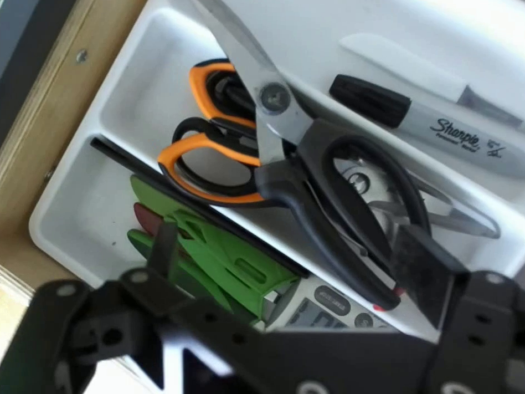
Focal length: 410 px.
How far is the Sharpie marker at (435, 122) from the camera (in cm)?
26.5
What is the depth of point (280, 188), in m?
0.227
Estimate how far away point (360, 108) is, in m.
0.275
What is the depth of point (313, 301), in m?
0.285
